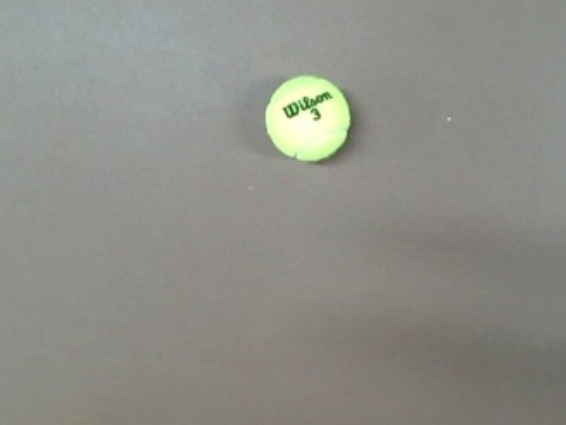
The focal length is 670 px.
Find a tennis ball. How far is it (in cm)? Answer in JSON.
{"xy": [308, 118], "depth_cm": 52.8}
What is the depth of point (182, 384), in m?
0.634
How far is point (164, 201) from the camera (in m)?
0.604
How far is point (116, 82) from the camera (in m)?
0.586
